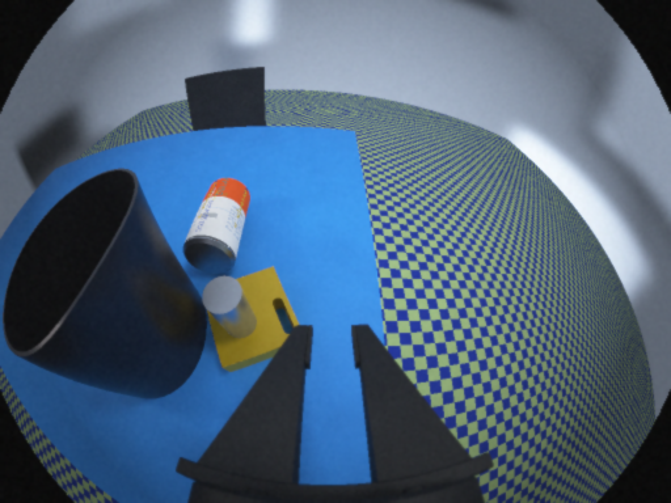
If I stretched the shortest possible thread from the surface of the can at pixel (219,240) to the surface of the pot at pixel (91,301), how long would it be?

11 mm

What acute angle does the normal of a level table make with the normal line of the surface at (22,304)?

88 deg

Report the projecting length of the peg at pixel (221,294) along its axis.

58 mm

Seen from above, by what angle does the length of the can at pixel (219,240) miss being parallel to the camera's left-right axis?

84 deg

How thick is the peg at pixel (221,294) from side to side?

33 mm

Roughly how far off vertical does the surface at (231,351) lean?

90 deg

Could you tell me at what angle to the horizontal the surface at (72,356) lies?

88 deg

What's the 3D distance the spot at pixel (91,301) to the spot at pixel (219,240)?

158 mm

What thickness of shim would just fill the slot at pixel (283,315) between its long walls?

11 mm

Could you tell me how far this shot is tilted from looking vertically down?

40 deg

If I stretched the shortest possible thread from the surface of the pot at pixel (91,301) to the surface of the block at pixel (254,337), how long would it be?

9 mm

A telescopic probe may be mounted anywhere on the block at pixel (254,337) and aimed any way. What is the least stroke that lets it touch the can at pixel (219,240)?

22 mm

